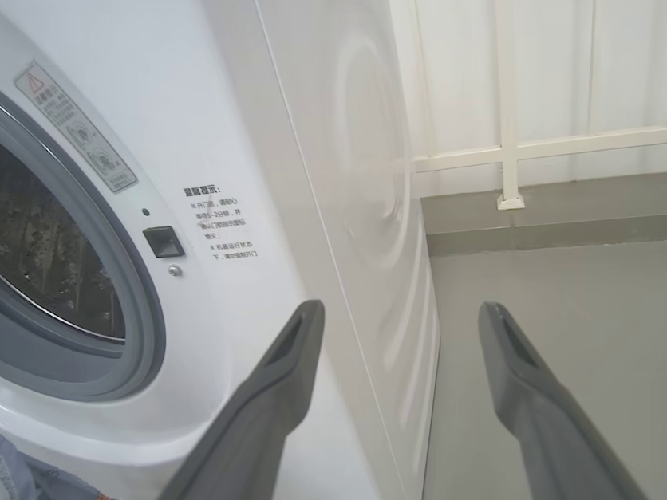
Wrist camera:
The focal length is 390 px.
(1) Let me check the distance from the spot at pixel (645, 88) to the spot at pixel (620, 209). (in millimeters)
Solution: 284 mm
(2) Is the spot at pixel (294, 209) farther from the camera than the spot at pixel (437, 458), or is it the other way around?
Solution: the spot at pixel (437, 458)
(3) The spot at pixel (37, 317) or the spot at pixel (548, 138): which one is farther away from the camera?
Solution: the spot at pixel (548, 138)
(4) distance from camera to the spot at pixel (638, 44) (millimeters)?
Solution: 815 mm
